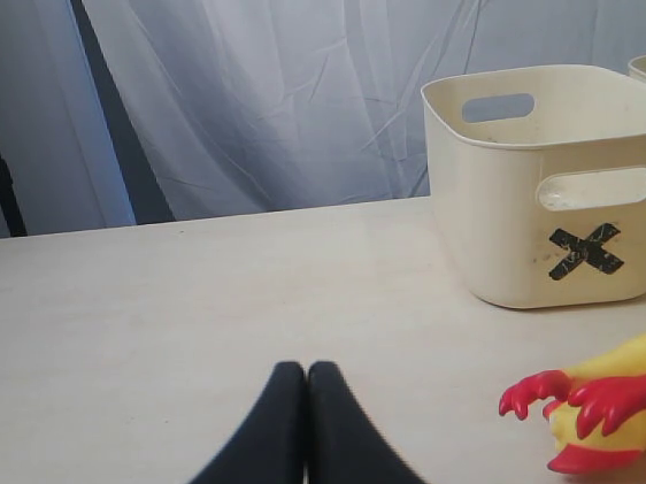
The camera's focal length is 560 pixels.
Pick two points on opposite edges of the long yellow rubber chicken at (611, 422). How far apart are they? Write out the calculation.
Actual span ≈ 5.6 cm
Opposite edges: (584, 362), (630, 462)
Apparent span = √((630 − 584)² + (462 − 362)²) = 110 px
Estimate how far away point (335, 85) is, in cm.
78.5
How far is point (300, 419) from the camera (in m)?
0.091
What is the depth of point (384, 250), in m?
0.580
